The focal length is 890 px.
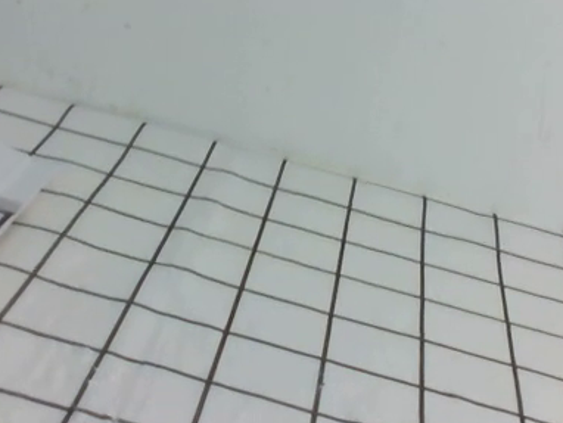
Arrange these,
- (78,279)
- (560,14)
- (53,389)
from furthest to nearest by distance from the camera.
(560,14) → (78,279) → (53,389)

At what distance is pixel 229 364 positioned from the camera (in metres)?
0.384

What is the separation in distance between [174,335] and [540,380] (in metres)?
0.176

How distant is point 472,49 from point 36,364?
0.982 ft

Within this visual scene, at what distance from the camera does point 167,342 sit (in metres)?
0.387

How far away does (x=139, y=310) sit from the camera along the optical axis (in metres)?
0.401

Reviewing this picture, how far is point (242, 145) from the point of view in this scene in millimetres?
565

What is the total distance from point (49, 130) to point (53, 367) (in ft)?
0.673

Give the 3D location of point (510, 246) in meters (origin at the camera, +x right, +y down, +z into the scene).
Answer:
(0.137, 0.021, 0.536)

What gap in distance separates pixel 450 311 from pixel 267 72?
0.595 ft

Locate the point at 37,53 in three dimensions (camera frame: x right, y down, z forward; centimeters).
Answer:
(-14.9, -9.6, 55.0)

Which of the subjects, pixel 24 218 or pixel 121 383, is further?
pixel 24 218

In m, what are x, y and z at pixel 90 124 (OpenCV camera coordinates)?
(-0.115, -0.052, 0.540)

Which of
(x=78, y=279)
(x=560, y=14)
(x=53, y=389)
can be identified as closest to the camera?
(x=53, y=389)

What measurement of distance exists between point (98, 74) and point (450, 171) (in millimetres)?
225

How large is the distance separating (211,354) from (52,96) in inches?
9.74

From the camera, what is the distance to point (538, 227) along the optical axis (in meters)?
0.565

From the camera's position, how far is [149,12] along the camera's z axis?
1.724ft

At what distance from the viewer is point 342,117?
0.546 metres

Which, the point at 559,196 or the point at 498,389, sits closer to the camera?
the point at 498,389

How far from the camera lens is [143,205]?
1.572ft

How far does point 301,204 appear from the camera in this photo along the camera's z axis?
0.521 meters
